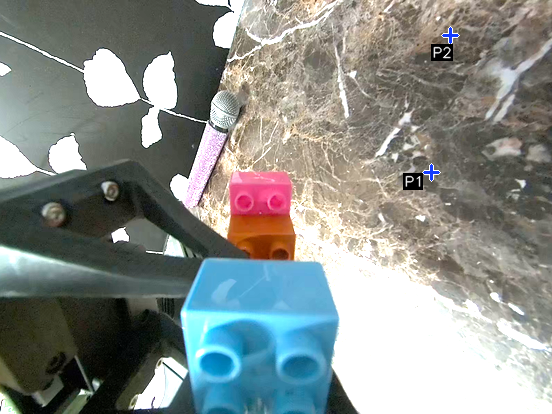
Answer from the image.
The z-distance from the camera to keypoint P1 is 18.4 centimetres.
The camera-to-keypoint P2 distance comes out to 18.8 centimetres.
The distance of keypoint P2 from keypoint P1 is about 9.7 centimetres.
